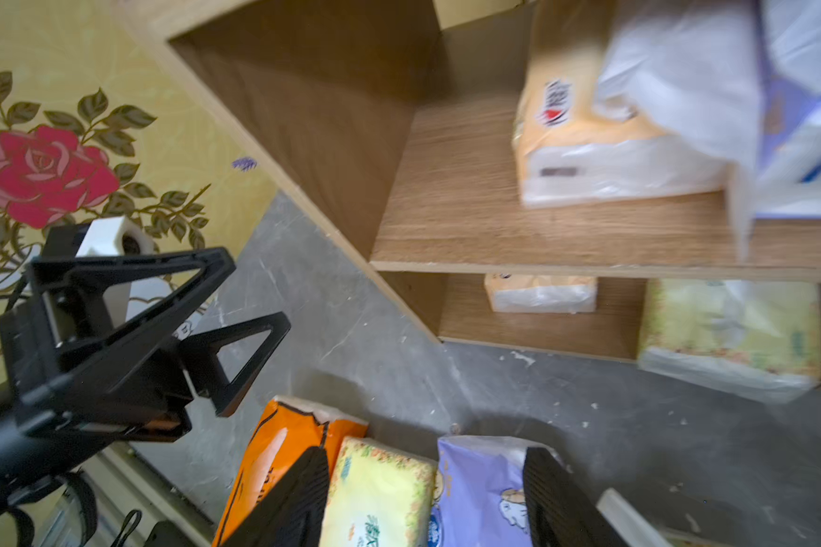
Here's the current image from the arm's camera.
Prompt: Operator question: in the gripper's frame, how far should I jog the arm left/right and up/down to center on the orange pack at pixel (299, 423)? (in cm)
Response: 12 cm left, then 16 cm down

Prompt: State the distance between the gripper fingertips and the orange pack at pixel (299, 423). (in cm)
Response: 25 cm

